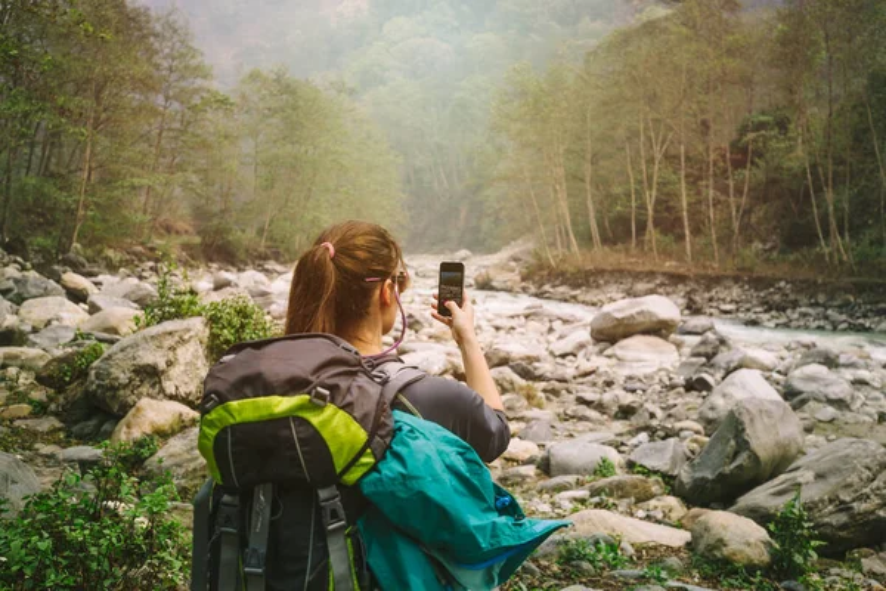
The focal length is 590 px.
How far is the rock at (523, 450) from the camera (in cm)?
525.2
